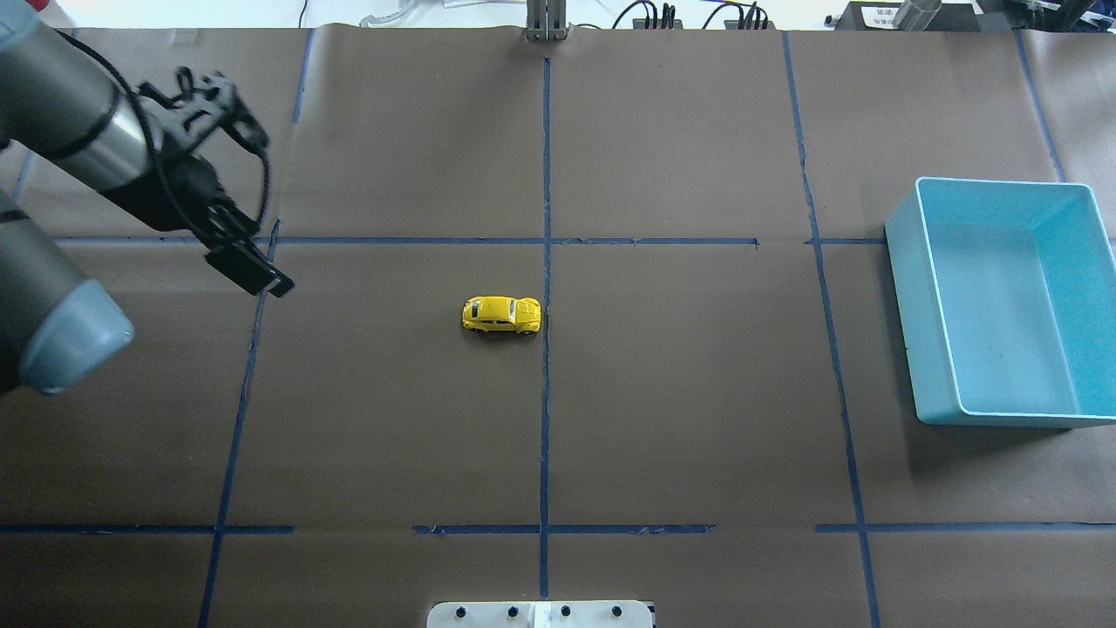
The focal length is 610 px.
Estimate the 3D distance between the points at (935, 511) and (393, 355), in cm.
72.9
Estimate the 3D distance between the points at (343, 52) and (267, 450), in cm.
64.8
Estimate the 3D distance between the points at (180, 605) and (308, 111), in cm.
71.7
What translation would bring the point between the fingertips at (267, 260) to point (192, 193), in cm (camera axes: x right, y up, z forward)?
0.2, 4.4, -13.3
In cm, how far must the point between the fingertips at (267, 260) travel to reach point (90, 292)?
21.1
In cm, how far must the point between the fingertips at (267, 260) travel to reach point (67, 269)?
21.6
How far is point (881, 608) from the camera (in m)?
0.732
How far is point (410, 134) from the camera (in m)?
0.966
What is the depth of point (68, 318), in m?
0.413
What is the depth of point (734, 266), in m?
0.890
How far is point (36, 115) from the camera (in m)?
0.401
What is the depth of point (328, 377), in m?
0.824
